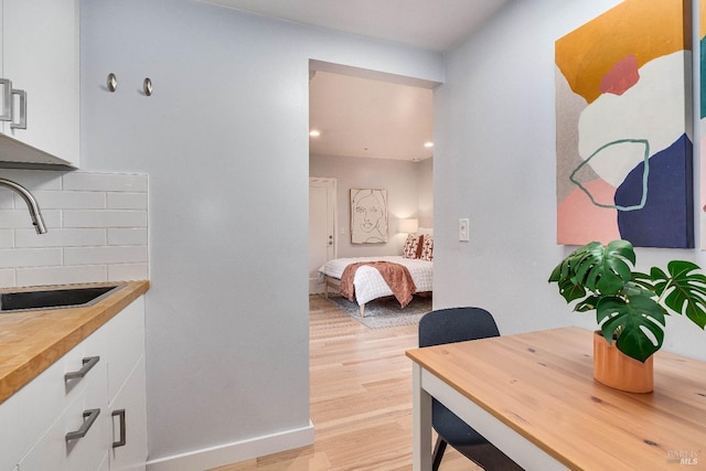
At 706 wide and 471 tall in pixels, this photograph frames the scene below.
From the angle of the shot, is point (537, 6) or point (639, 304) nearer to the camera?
point (639, 304)

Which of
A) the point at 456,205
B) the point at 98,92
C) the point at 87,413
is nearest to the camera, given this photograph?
the point at 87,413

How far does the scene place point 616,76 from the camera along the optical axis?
116 centimetres

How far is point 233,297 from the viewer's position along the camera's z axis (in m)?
1.65

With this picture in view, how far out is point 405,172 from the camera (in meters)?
6.55

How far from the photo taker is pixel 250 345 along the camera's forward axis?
1.68 meters

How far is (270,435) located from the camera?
1698mm

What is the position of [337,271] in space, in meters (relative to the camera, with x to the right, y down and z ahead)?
(-0.25, 0.57, 5.00)

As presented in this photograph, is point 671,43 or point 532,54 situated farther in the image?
point 532,54

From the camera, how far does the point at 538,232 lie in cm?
149

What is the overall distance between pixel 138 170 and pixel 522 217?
1846 millimetres

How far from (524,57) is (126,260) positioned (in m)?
2.12

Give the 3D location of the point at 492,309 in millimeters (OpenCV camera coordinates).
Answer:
(756, 401, 1743)

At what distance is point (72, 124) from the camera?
135cm

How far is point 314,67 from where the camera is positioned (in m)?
1.86

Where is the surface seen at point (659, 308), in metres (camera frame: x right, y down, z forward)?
(0.66, 0.16, 0.70)

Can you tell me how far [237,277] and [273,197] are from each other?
0.45m

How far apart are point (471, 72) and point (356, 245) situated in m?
4.54

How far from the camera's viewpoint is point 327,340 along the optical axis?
11.3 ft

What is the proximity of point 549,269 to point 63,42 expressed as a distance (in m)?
2.23

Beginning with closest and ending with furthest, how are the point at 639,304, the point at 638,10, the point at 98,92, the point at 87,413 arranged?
the point at 639,304
the point at 87,413
the point at 638,10
the point at 98,92

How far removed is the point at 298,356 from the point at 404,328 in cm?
234

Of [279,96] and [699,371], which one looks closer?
[699,371]
